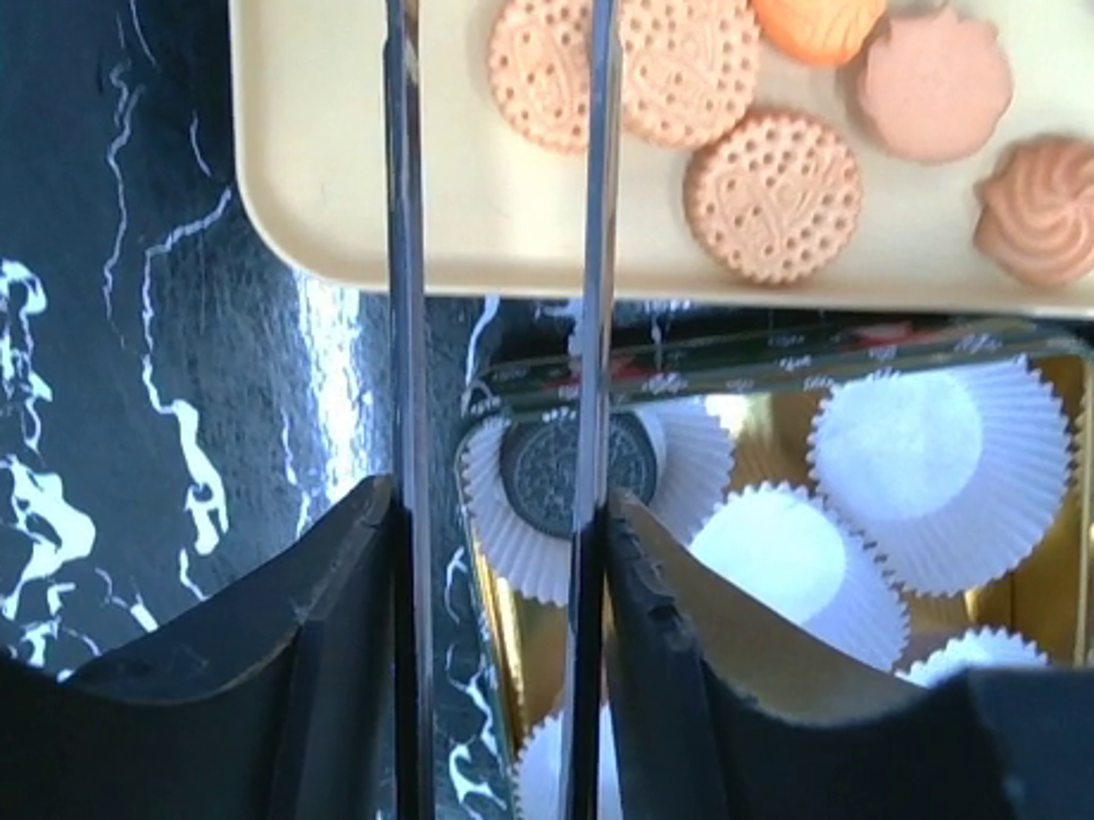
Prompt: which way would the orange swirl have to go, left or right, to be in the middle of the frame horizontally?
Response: left

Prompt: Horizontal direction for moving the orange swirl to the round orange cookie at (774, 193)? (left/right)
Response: left

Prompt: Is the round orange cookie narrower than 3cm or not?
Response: No.

